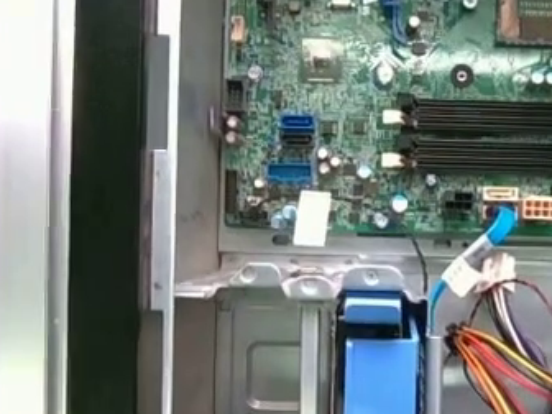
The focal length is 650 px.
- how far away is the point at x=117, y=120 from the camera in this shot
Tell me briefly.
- 18.6 centimetres.
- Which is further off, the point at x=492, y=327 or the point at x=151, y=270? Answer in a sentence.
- The point at x=492, y=327 is more distant.
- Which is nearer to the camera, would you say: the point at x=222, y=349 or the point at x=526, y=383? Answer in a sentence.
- The point at x=526, y=383 is closer.
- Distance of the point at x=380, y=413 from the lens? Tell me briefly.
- Maybe 18.7 centimetres.
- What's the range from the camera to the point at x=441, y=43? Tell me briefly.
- Roughly 33.0 centimetres from the viewpoint.
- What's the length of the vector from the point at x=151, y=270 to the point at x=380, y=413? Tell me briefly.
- Close to 7.8 centimetres.
